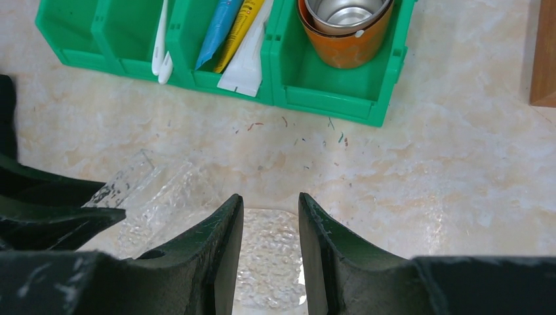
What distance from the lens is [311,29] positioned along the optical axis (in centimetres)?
26.0

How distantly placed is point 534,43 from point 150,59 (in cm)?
47.0

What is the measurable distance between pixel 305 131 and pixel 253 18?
0.486ft

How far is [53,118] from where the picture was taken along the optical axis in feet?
1.57

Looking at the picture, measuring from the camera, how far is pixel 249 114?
0.37m

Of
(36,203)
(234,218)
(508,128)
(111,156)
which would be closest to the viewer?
(234,218)

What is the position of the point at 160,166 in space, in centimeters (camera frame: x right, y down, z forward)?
(-16.6, 1.0, 40.1)

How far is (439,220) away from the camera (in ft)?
0.95

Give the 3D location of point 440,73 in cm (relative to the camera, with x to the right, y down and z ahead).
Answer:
(17.5, -9.2, 30.4)

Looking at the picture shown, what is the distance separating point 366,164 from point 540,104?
0.17m

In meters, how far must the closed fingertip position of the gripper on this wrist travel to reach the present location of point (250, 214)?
0.21

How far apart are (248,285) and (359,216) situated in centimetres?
15.8

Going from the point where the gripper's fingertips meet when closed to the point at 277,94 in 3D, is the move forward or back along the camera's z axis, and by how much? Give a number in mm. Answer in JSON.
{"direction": "forward", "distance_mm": 161}

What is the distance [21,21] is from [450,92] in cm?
72.9

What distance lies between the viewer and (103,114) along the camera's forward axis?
0.44 meters

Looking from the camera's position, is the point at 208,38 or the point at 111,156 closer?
the point at 208,38

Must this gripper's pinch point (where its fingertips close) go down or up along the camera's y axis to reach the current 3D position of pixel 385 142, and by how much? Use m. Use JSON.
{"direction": "up", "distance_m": 0.040}

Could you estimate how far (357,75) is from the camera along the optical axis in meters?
0.33

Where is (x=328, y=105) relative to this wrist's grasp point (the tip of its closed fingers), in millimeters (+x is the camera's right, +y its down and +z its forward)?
(57, -77, 150)

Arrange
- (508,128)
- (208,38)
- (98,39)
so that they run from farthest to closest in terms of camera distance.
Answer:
(98,39)
(208,38)
(508,128)

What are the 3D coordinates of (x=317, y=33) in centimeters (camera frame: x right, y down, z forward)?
(3.5, -11.5, 25.8)

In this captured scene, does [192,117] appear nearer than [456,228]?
No

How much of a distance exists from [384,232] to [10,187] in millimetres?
345

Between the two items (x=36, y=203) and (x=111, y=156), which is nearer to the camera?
(x=36, y=203)

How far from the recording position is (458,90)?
0.30 metres

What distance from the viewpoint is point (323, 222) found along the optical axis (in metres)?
0.10

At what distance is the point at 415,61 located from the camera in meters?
0.31
